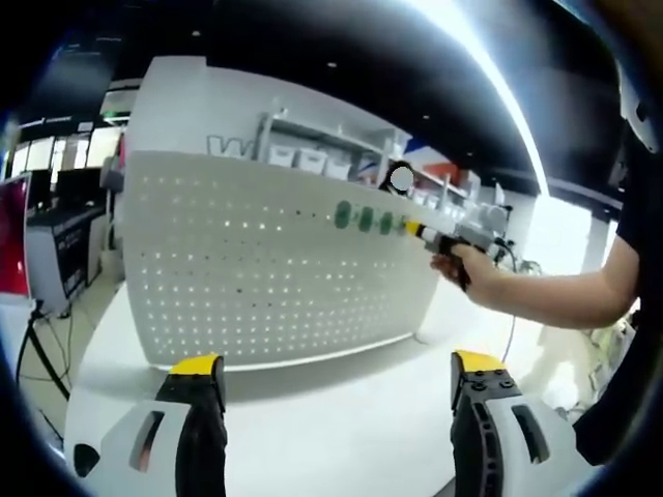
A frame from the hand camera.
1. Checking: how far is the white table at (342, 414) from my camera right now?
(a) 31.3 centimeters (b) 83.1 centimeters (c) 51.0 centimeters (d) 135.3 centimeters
a
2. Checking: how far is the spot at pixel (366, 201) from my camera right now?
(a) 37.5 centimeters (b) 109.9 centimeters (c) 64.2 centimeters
a
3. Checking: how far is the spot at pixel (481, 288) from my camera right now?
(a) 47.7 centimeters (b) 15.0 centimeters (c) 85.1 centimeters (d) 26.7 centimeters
d
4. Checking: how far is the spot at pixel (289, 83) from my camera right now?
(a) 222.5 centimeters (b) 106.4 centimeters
a
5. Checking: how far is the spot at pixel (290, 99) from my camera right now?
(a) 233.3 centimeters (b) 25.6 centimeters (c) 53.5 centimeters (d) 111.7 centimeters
a
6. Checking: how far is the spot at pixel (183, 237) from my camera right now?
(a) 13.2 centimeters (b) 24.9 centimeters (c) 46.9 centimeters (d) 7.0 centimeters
b
